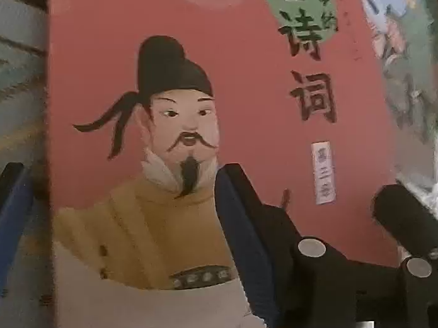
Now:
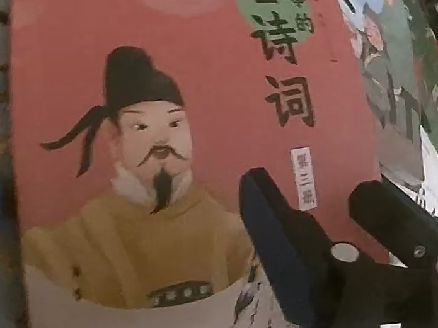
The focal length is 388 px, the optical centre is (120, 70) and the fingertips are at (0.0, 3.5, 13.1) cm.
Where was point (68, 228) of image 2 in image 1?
[97, 209]
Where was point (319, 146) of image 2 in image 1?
[338, 142]
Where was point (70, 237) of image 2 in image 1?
[99, 217]
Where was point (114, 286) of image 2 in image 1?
[138, 267]
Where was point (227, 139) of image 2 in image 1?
[251, 130]
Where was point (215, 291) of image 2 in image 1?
[233, 276]
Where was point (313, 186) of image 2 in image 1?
[331, 179]
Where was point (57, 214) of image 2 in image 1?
[88, 195]
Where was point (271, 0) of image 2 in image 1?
out of view
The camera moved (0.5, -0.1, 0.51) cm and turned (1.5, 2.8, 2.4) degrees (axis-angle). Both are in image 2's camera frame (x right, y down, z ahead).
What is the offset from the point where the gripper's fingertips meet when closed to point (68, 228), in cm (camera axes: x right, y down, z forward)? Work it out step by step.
In image 1: (97, 209)
Lens distortion: too large to triangulate
Depth by eye ≈ 11.6 cm
Right of the camera ≈ -1.7 cm
Down from the camera ≈ 5.1 cm
Offset = (right, down, depth) - fingertips = (-1.7, 5.1, 11.6) - (0.0, 3.5, 13.1) = (-1.7, 1.6, -1.5) cm
Between the fingers? maybe
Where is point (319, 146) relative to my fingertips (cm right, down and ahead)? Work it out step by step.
In image 1: (338, 142)
Lens distortion: too large to triangulate
Depth by eye ≈ 15.3 cm
Right of the camera ≈ 8.8 cm
Down from the camera ≈ 3.4 cm
Offset = (right, down, depth) - fingertips = (8.8, 3.4, 15.3) - (0.0, 3.5, 13.1) = (8.8, -0.1, 2.2) cm
Between the fingers? no
